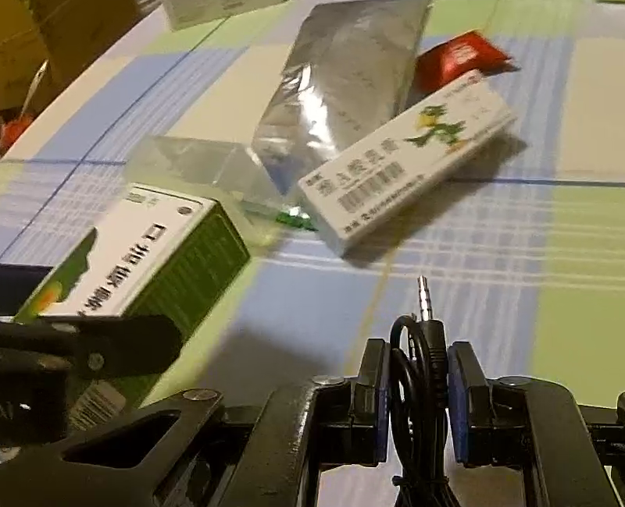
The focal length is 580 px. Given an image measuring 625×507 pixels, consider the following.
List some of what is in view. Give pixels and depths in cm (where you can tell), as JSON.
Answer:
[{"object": "coiled black audio cable", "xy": [423, 363]}, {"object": "white ointment box", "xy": [412, 161], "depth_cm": 29.8}]

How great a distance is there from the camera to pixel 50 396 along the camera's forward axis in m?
0.124

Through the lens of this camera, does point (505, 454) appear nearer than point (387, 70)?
Yes

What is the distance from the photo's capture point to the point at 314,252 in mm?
314

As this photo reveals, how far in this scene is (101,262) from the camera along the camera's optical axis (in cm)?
20.3

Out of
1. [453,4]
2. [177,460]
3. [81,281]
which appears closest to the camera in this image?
[177,460]

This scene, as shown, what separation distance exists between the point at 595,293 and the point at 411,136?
4.97 inches

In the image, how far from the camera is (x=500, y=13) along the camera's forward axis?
455 millimetres

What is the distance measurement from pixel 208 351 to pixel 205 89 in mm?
281

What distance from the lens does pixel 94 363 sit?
151 millimetres

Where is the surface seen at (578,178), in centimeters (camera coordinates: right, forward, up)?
(14.5, 29.6, 4.1)

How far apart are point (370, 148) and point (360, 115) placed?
0.042 meters

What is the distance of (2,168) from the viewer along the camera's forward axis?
1.651 feet

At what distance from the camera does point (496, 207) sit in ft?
0.981

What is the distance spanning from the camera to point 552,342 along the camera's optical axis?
0.233m

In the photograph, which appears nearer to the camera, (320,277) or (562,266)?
(562,266)

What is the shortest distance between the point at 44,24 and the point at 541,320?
1.217 meters

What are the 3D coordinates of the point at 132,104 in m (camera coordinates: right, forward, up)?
(-0.168, 0.508, 0.132)
